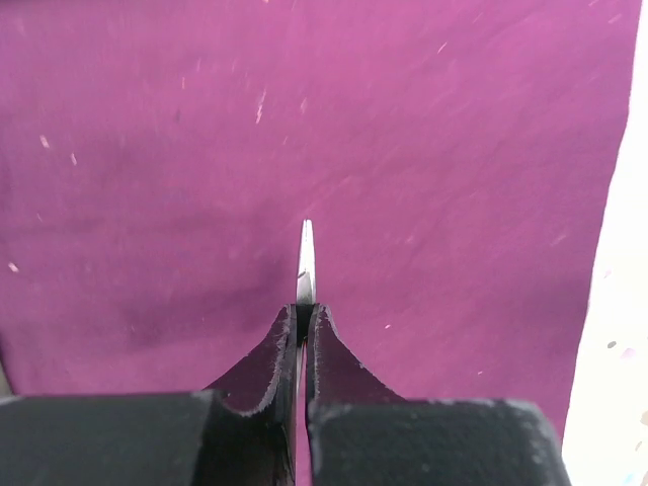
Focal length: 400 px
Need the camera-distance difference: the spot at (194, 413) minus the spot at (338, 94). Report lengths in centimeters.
-13.9

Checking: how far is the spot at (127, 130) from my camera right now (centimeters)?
15.0

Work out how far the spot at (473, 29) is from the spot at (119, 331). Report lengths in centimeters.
21.0

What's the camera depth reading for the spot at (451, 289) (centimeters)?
21.7

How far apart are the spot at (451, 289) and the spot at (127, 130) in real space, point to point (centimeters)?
17.3

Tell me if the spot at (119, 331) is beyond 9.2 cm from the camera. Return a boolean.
true

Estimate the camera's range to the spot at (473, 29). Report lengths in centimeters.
18.4

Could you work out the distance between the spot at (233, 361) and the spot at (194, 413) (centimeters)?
16.4

